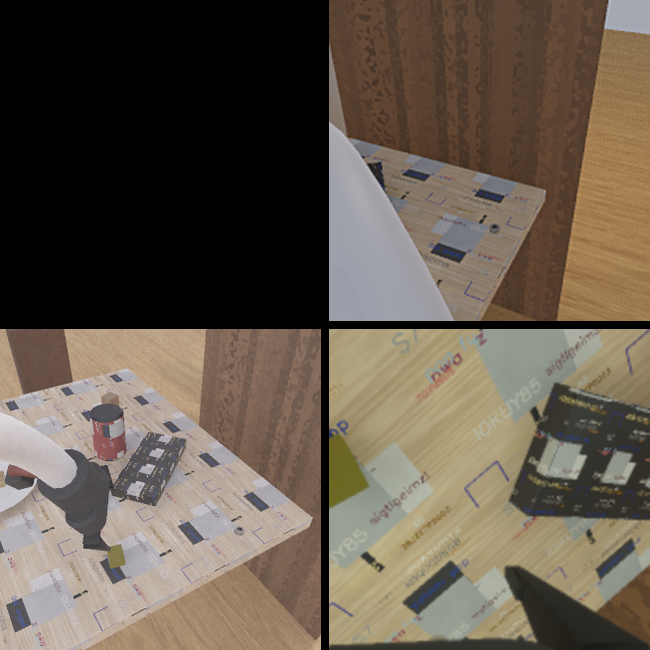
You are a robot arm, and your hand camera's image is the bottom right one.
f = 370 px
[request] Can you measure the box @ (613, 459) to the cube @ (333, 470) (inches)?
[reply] 8.6
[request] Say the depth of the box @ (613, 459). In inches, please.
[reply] 12.3
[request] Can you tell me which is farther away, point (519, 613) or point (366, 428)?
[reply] point (519, 613)
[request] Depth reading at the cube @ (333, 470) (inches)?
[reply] 7.3
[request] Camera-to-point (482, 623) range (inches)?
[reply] 14.4
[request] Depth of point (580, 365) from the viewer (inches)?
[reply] 11.2
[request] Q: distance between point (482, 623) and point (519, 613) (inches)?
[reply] 1.8
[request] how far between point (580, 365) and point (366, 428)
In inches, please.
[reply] 6.4
